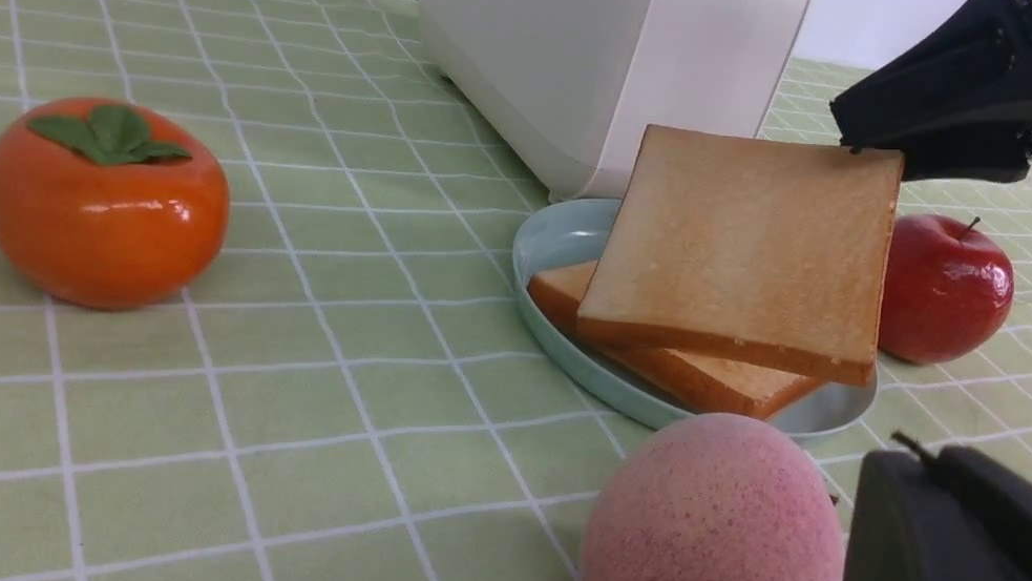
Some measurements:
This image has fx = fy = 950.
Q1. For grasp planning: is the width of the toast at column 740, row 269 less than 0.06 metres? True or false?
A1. false

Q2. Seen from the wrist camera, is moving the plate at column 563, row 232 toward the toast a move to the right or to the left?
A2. right

